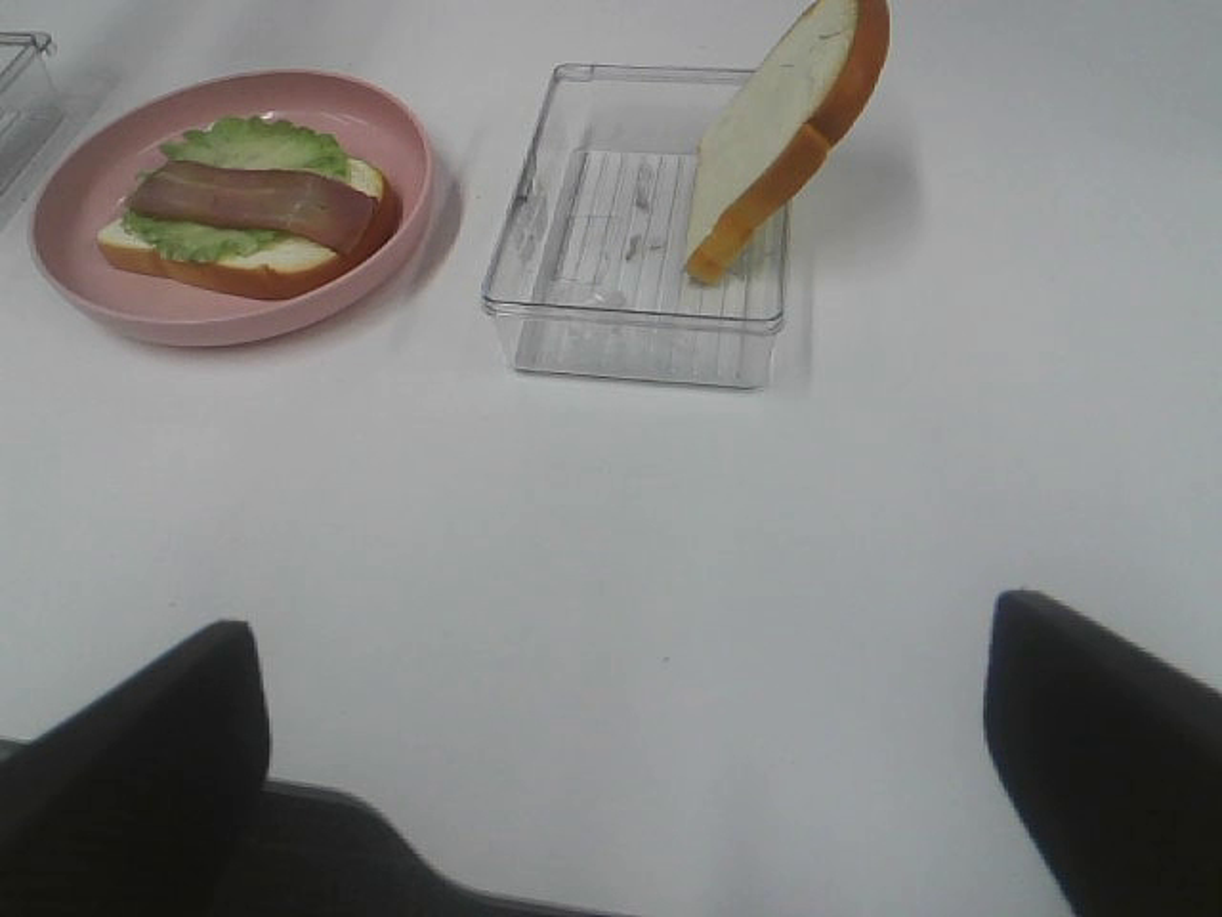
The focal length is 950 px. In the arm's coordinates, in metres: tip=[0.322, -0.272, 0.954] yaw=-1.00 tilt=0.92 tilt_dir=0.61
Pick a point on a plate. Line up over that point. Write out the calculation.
Plate: at (155, 310)
Going straight down, the gripper lands at: (633, 884)
Error right in the picture ≈ -0.231 m
Error up in the picture ≈ 0.265 m
Picture right, in the arm's axes = (cos(yaw), sin(yaw)) = (cos(-1.00), sin(-1.00)) = (0.540, -0.841)
Picture up, in the arm's axes = (-sin(yaw), cos(yaw)) = (0.841, 0.540)
Move = error right · picture right + error up · picture up = -0.231 · (0.540, -0.841) + 0.265 · (0.841, 0.540) = (0.098, 0.337) m
Target = tip + move = (0.322, -0.272) + (0.098, 0.337) = (0.420, 0.065) m
Length of the move = √(0.098² + 0.337²) = 0.351 m
Lined up before the move (within 0.02 m)? 0.351 ≥ 0.02, so no
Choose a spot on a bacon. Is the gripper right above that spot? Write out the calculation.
Bacon: at (319, 209)
Going straight down, the gripper lands at: (633, 884)
Error right in the picture ≈ -0.147 m
Error up in the picture ≈ 0.302 m
Picture right, in the arm's axes = (cos(yaw), sin(yaw)) = (cos(-1.00), sin(-1.00)) = (0.540, -0.841)
Picture up, in the arm's axes = (-sin(yaw), cos(yaw)) = (0.841, 0.540)
Move = error right · picture right + error up · picture up = -0.147 · (0.540, -0.841) + 0.302 · (0.841, 0.540) = (0.175, 0.287) m
Target = tip + move = (0.322, -0.272) + (0.175, 0.287) = (0.497, 0.015) m
Length of the move = √(0.175² + 0.287²) = 0.336 m
Lined up (within 0.02 m)? 0.336 ≥ 0.02, so no
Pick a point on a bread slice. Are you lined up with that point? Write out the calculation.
Bread slice: at (799, 104)
Going straight down, the gripper lands at: (633, 884)
Error right in the picture ≈ 0.080 m
Error up in the picture ≈ 0.300 m
Picture right, in the arm's axes = (cos(yaw), sin(yaw)) = (cos(-1.00), sin(-1.00)) = (0.540, -0.841)
Picture up, in the arm's axes = (-sin(yaw), cos(yaw)) = (0.841, 0.540)
Move = error right · picture right + error up · picture up = 0.080 · (0.540, -0.841) + 0.300 · (0.841, 0.540) = (0.295, 0.095) m
Target = tip + move = (0.322, -0.272) + (0.295, 0.095) = (0.617, -0.177) m
Length of the move = √(0.295² + 0.095²) = 0.310 m
Lined up (within 0.02 m)? 0.310 ≥ 0.02, so no
